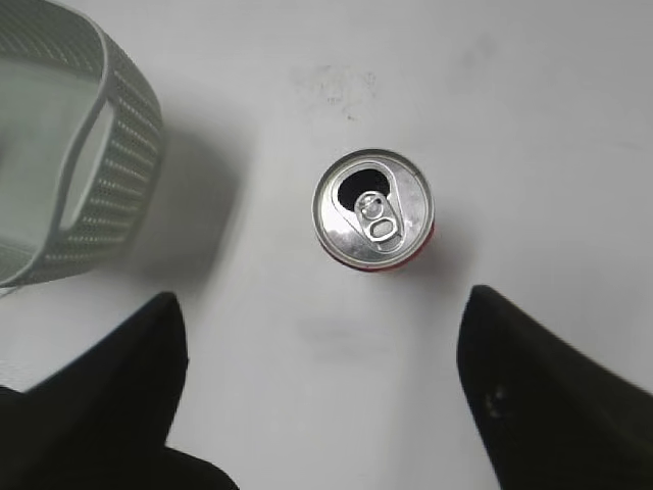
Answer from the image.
The surface at (396, 235) and the surface at (124, 380): which is further from the camera?
A) the surface at (124, 380) B) the surface at (396, 235)
B) the surface at (396, 235)
From where this photo was taken, how far away is the cola at (372, 209)?
A) 31.7 centimetres B) 21.2 centimetres
B) 21.2 centimetres
What distance separates the surface at (129, 145) from the camera?
A) 51.2 centimetres B) 16.2 centimetres C) 28.8 centimetres D) 90.9 centimetres
C) 28.8 centimetres
